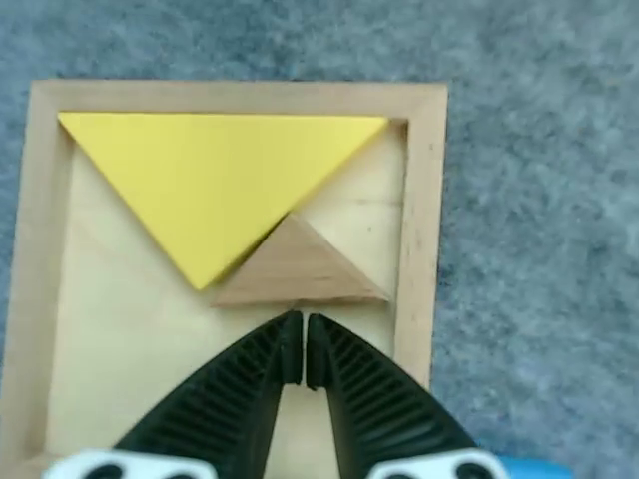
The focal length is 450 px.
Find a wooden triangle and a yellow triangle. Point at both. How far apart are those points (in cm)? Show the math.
Wooden triangle: pixel (299, 268), depth ≈ 12.2 cm
Yellow triangle: pixel (210, 169), depth ≈ 12.3 cm
Gap in the image plane ≈ 3.6 cm
Depth gap = 12.3 − 12.2 = 0.1 cm
Total distance = √(gap in the image plane² + depth gap²) = √(3.6² + 0.1²) = 3.6 cm
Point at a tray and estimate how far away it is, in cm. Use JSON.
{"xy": [424, 199], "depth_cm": 11.6}
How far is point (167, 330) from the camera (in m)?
0.13
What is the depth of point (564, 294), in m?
0.12
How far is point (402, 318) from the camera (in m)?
0.12
